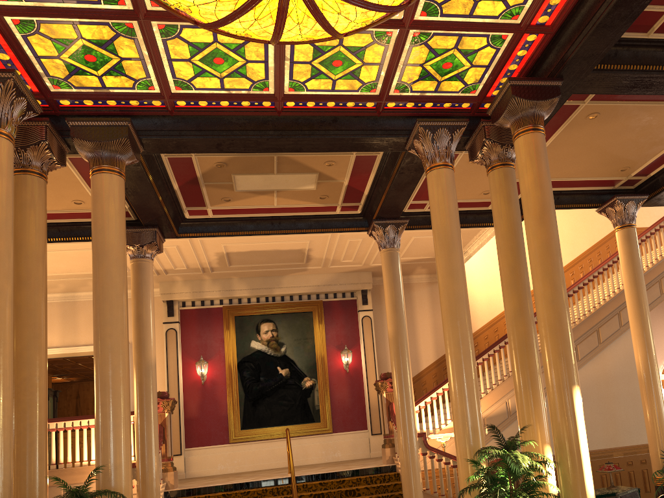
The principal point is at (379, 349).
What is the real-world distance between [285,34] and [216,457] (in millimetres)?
10645

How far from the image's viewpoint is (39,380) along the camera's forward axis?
590 cm

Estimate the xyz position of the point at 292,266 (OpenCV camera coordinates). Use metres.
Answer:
(-2.07, -2.00, 13.65)

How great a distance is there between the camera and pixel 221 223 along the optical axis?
10.1 m

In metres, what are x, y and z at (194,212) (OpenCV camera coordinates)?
(-3.15, -2.35, 9.67)

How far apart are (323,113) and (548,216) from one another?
305cm

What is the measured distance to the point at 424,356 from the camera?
15.3 metres

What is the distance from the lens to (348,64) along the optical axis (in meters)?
6.18

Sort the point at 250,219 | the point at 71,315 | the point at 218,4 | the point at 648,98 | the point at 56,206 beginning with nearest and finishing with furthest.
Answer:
the point at 218,4 → the point at 648,98 → the point at 56,206 → the point at 250,219 → the point at 71,315

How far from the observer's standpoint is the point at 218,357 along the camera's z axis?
1411cm

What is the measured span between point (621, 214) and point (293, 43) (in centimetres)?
698

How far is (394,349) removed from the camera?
9878mm

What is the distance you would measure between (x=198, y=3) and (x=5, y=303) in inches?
124

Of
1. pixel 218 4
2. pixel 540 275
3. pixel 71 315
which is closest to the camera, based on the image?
pixel 218 4

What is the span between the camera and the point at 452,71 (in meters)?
6.49

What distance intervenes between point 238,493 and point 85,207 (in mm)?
5382

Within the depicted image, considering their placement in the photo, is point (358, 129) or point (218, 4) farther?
point (358, 129)

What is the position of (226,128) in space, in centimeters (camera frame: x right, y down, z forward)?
(-186, -268, 685)

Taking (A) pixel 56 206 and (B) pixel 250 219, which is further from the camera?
(B) pixel 250 219

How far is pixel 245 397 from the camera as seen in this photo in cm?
1405

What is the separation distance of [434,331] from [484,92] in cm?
896

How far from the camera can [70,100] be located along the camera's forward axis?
6.31 meters
